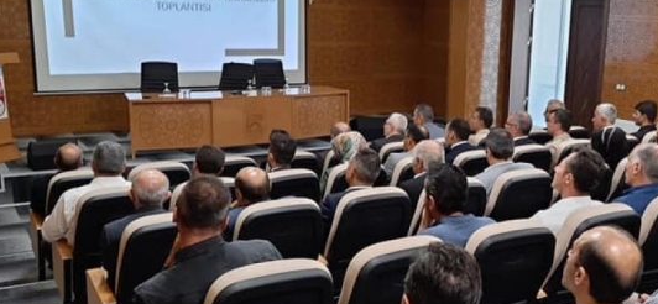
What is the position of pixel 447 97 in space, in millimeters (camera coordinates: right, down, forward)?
(1719, -801, 10126)

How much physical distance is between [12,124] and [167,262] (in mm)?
6626

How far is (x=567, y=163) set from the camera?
3.13 metres

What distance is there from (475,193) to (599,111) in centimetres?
239

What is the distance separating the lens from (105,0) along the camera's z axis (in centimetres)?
857

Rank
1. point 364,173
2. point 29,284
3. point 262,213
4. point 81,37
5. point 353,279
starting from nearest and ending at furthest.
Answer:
point 353,279
point 262,213
point 364,173
point 29,284
point 81,37

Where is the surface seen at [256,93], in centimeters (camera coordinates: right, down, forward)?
(-82, -68, 829)

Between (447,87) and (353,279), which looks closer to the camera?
(353,279)

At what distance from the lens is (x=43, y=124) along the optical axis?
28.3 ft

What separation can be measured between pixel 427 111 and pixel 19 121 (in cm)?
496

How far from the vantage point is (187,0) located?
9047mm

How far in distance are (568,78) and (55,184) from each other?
6865mm

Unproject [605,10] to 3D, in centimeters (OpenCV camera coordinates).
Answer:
(331, -170, 817)

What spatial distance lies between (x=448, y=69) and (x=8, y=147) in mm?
5619

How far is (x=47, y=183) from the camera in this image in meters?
4.44

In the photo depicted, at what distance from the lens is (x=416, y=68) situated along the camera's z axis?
10984 mm

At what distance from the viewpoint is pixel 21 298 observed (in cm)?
424

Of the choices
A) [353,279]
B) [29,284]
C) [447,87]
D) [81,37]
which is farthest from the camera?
[447,87]

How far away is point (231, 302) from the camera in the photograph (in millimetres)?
1999

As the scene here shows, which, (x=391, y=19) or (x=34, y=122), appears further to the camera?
(x=391, y=19)

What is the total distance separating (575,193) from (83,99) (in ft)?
22.8

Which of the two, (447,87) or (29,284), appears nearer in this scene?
(29,284)

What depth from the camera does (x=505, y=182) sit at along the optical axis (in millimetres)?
3537
